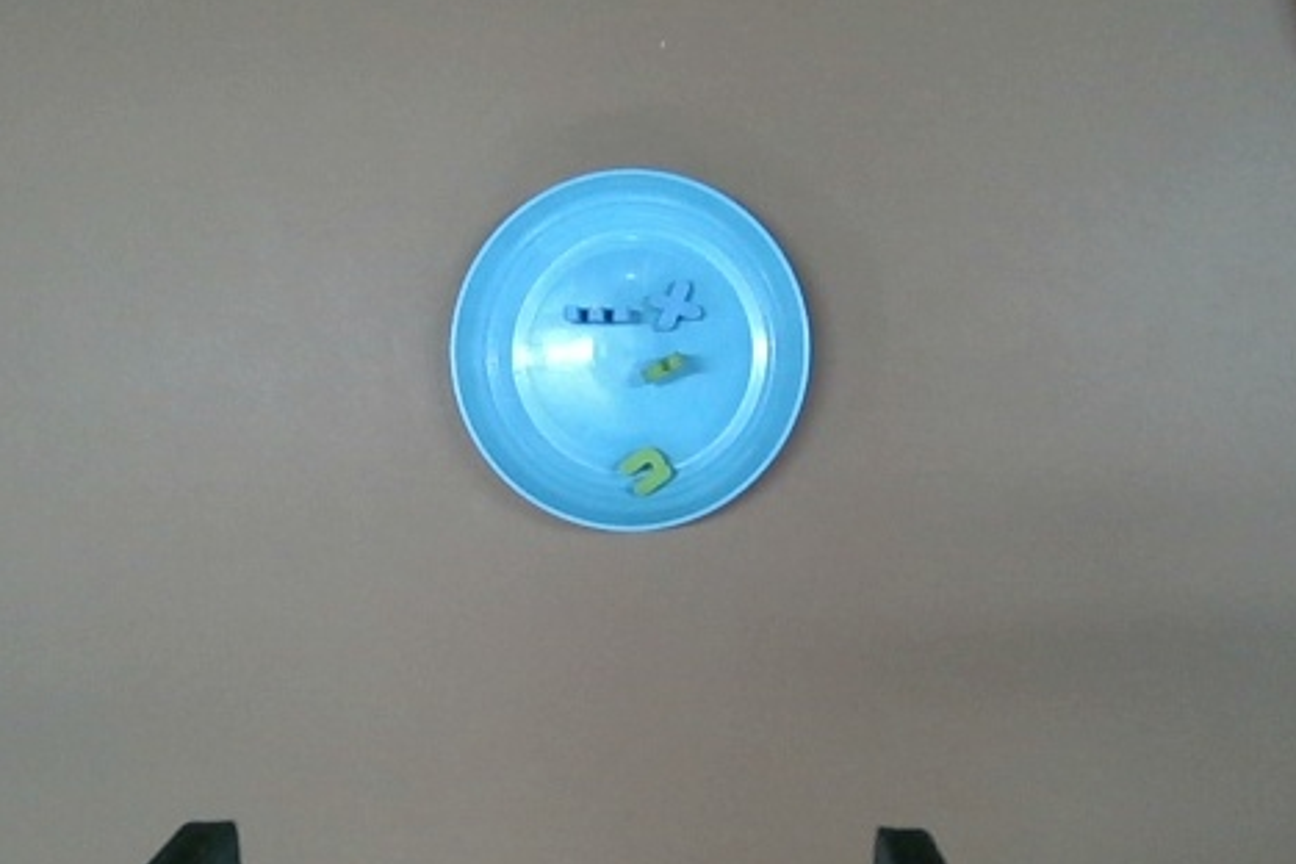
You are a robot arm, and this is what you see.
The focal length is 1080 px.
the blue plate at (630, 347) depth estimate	61 centimeters
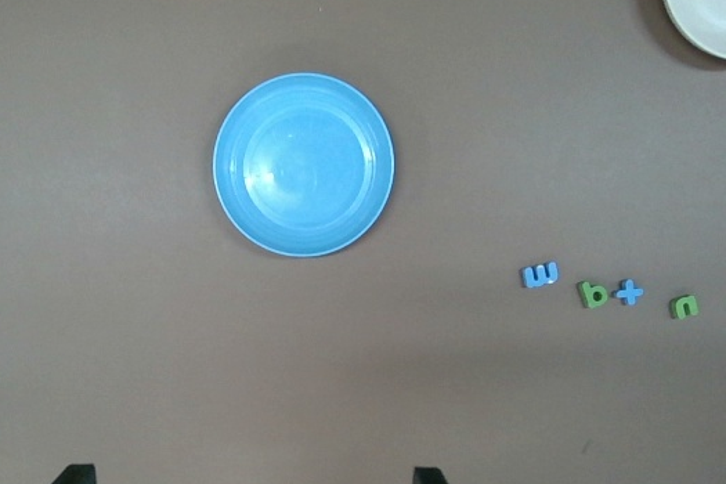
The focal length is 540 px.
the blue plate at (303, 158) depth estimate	61 centimeters
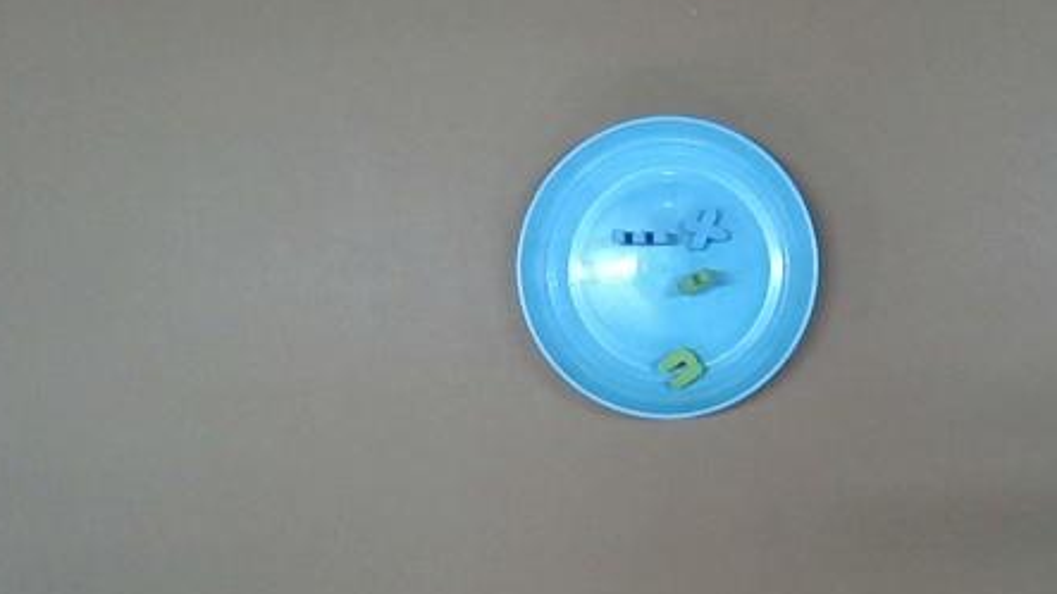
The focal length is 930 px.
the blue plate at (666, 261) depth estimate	63 centimeters
